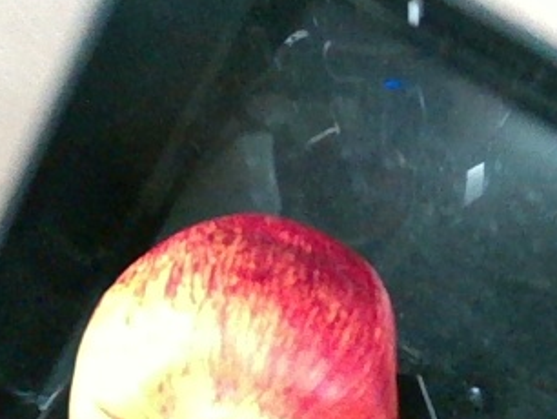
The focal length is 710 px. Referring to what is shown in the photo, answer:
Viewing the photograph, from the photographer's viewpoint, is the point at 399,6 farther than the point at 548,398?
No

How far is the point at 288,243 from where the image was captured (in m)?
0.145

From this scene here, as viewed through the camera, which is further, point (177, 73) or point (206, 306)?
point (177, 73)

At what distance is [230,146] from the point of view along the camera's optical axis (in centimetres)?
26.6

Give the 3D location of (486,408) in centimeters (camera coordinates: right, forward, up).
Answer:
(7.8, 26.7, -7.4)

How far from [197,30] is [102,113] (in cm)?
5.6

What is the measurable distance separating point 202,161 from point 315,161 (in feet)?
0.143

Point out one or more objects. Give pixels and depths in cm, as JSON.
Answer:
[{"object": "box floor", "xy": [430, 173], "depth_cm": 25.2}, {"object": "red-and-yellow apple", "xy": [232, 401], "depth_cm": 12.4}]

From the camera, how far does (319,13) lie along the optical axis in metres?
0.249

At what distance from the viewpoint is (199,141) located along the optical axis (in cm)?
26.8

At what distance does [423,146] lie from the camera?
25.1 centimetres

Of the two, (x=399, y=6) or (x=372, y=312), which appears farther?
(x=399, y=6)

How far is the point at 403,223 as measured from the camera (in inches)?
10.17

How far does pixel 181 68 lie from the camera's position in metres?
0.248

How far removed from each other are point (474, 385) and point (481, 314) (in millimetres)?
28

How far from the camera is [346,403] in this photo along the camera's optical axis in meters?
0.125

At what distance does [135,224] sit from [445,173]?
0.394 feet

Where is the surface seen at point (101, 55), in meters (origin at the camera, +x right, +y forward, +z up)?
(-0.047, 0.185, 0.041)
